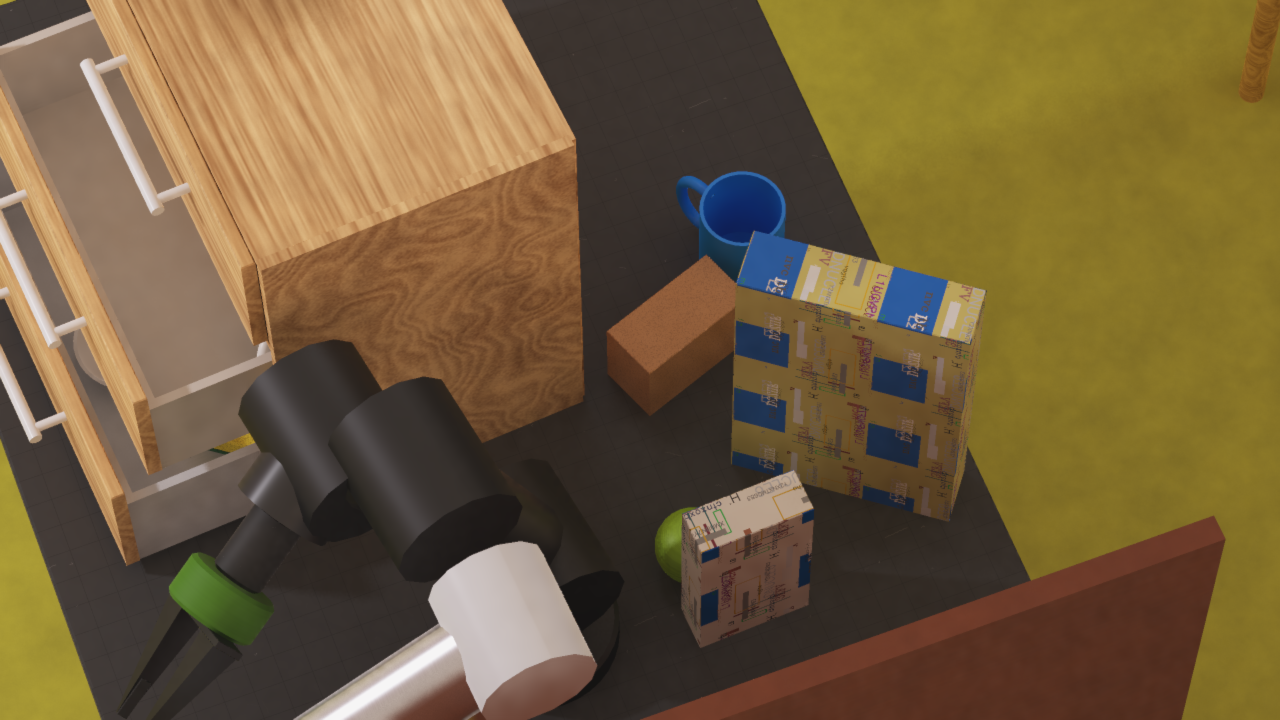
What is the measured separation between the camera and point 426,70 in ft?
11.64

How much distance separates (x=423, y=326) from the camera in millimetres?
3650

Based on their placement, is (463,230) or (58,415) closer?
(463,230)

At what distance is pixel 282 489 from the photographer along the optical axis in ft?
11.35

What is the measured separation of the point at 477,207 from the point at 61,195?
454 millimetres

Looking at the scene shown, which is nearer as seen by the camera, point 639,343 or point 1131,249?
point 639,343

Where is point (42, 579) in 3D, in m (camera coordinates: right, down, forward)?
(-0.619, 0.227, 4.754)

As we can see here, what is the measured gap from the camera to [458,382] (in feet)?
12.33

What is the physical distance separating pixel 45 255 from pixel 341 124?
511mm

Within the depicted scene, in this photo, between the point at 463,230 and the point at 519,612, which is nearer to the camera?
the point at 519,612

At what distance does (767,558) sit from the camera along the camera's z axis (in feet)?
12.07

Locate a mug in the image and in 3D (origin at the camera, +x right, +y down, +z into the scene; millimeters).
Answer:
(732, 215), at (79, -124, 3932)

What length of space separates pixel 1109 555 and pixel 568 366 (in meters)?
0.71

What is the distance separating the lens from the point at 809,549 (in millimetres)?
3700

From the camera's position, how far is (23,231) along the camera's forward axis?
3.95 m

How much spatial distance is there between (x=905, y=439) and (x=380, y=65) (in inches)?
21.17

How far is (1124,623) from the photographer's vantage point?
10.875ft

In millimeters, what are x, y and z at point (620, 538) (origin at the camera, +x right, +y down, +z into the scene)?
(-16, 149, 3825)
